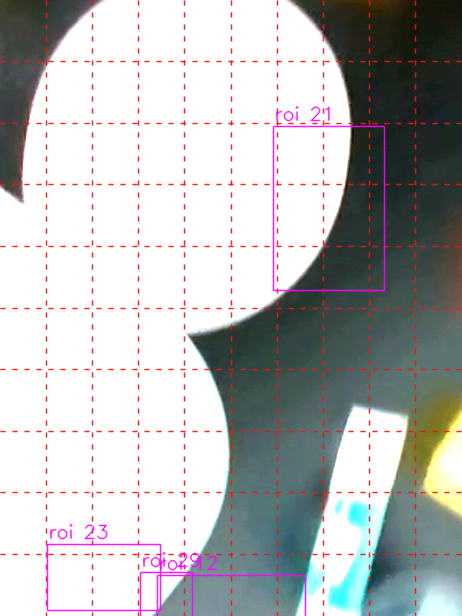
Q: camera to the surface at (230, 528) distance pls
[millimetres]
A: 328
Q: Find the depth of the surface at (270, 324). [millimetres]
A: 325
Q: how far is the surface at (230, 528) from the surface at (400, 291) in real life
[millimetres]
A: 104
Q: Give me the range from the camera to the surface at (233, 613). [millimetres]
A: 330
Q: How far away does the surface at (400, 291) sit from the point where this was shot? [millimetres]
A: 329
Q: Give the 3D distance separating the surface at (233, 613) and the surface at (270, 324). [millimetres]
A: 105
